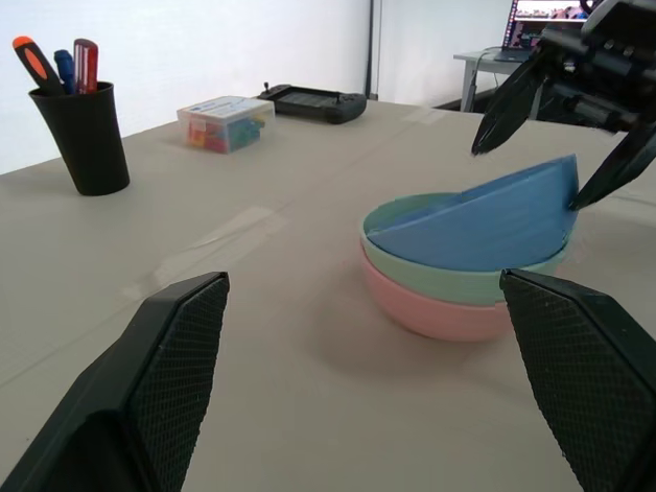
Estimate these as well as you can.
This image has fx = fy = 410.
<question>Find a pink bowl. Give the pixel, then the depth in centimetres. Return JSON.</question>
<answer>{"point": [432, 314], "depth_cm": 25.3}</answer>
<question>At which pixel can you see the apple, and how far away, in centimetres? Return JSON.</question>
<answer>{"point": null, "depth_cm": null}</answer>
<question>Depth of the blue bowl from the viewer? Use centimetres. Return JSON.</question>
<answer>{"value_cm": 23.7}</answer>
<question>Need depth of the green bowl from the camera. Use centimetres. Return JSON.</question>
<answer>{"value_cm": 23.4}</answer>
